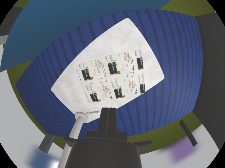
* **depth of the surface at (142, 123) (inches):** 18.5
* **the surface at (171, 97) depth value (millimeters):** 383
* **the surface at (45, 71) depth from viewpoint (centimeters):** 33.9
